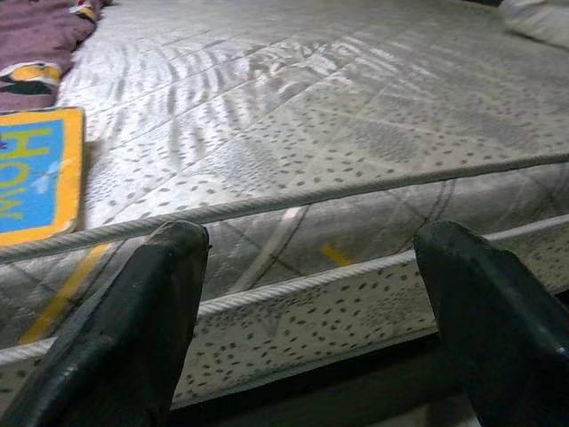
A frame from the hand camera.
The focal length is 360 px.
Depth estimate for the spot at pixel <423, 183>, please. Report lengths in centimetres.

Depth: 32.5 cm.

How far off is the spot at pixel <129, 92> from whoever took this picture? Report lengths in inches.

19.8 in.

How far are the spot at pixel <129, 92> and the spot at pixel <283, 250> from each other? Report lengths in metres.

That's roughly 0.362 m.

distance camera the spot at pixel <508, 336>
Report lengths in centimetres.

It's 6.3 cm away.

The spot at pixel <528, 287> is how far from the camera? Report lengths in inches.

Maybe 2.6 in.

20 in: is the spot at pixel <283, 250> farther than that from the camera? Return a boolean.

False

